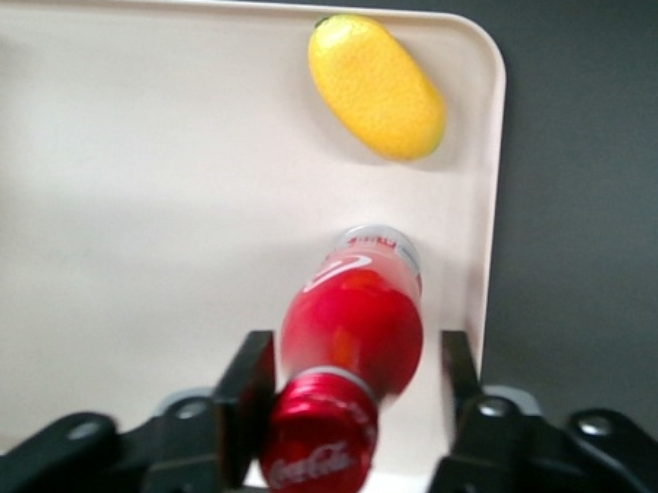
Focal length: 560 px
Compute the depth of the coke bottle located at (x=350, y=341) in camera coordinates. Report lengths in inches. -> 6.2 inches
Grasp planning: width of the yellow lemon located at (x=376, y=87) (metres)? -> 0.046 metres
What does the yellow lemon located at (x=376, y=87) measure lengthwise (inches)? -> 3.3 inches
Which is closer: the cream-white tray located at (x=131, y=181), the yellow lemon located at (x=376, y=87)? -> the yellow lemon
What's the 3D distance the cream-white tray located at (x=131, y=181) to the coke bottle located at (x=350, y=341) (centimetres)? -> 21.6 centimetres
